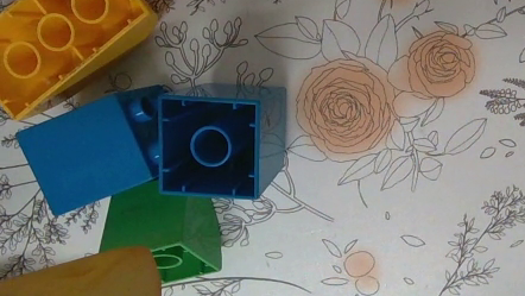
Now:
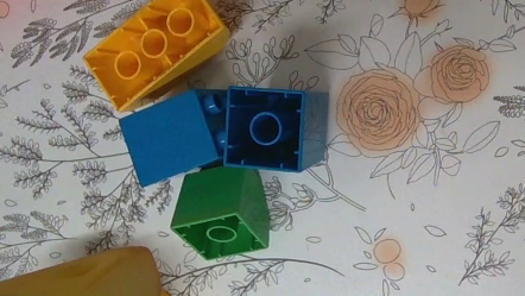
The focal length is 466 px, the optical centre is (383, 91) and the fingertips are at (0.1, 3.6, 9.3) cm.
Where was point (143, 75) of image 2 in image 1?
[45, 72]
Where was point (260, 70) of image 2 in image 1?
[200, 61]
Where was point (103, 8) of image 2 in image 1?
out of view
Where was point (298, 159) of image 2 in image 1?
[254, 184]
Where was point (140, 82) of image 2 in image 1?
[43, 81]
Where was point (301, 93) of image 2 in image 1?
[254, 100]
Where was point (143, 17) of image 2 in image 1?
out of view
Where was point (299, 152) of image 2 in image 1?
[256, 175]
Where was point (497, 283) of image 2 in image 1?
[480, 292]
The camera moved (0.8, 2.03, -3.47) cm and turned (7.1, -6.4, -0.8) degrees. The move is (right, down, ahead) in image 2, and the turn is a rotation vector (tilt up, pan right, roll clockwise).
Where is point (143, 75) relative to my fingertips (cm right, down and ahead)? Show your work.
In image 1: (45, 72)
Lens distortion: small
With the camera's turn undone = (45, 72) rotated by (-7.1, 6.4, 0.8) degrees = (118, 125)
Disparity in y = 125 − 75 = 50 px
Pixels from centre = 125 − 91 = 34 px
Depth = (focal length × move down − pixels from centre × move ahead) / disparity = (466 × 2.03 − 34 × (-3.47)) / 50 = (945.98 − (-117.98)) / 50 = 1063.96 / 50 = 21.3 cm
Right of the camera ≈ -11.2 cm
Down from the camera ≈ -0.7 cm
From the fingertips = (right, down, depth) − fingertips = (-11.2, -0.7, 21.3) − (0.1, 3.6, 9.3) = (-11.3, -4.3, 12.0) cm
Between the fingers? no
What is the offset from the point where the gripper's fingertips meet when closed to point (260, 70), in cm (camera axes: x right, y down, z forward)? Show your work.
In image 1: (200, 61)
Lens distortion: small
With the camera's turn undone = (200, 61) rotated by (-7.1, 6.4, 0.8) degrees = (258, 117)
Disparity in y = 117 − 70 = 47 px
Pixels from centre = 117 − 91 = 26 px
Depth = (focal length × move down − pixels from centre × move ahead) / disparity = (466 × 2.03 − 26 × (-3.47)) / 47 = (945.98 − (-90.22)) / 47 = 1036.2 / 47 = 22.0 cm
Right of the camera = (x − centre x) × depth / focal length = (260 − 383) × 22.0 / 466 = -5.8 cm
Down from the camera = (y − centre y) × depth / focal length = (70 − 91) × 22.0 / 466 = -1.0 cm
From the fingertips = (right, down, depth) − fingertips = (-5.8, -1.0, 22.0) − (0.1, 3.6, 9.3) = (-5.9, -4.6, 12.7) cm
Between the fingers? no
